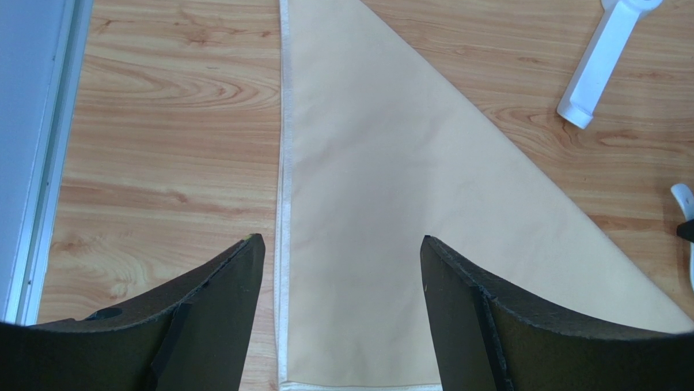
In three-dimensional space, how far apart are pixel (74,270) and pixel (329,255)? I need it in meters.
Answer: Around 0.239 m
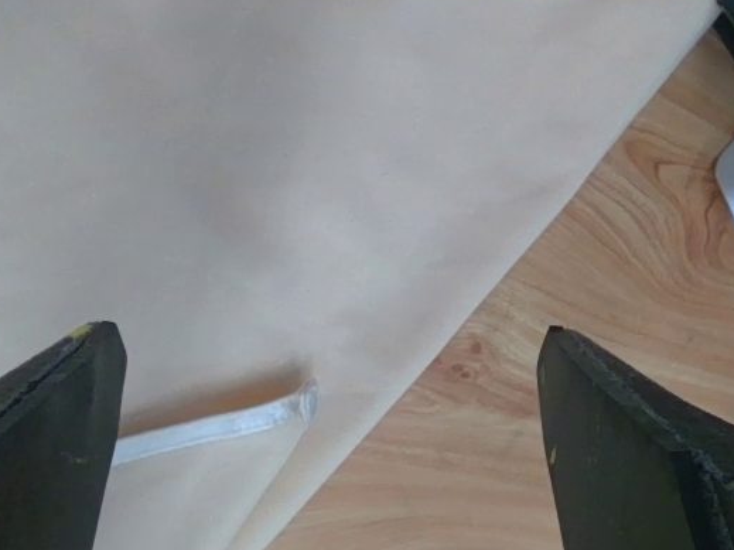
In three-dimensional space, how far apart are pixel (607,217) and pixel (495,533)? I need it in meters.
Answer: Around 0.142 m
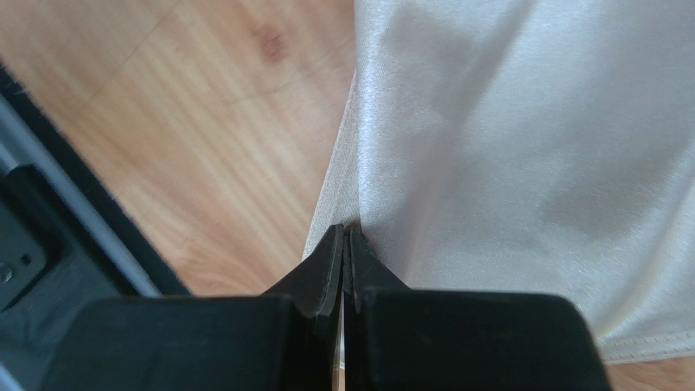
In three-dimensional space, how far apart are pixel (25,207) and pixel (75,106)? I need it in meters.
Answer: Around 0.067 m
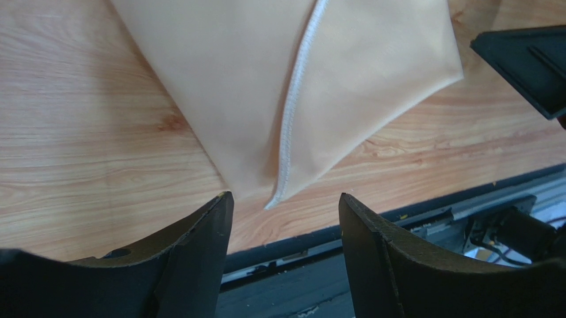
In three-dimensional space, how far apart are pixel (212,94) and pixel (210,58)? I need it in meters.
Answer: Around 0.022 m
